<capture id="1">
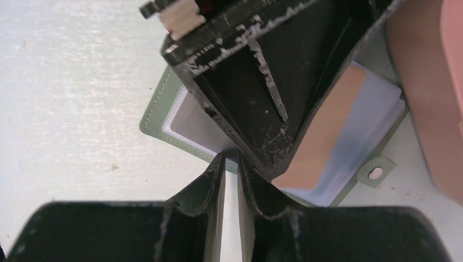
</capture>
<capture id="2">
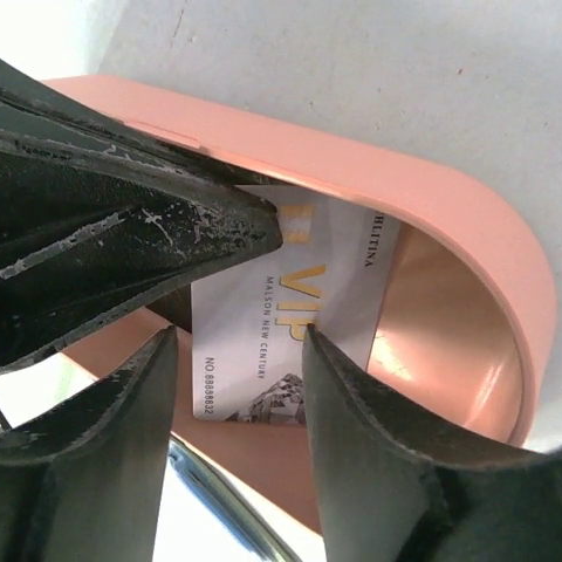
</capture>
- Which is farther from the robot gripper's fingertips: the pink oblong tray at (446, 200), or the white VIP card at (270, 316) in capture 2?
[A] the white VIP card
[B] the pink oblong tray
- B
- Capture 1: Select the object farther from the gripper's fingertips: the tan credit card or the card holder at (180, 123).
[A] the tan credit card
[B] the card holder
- A
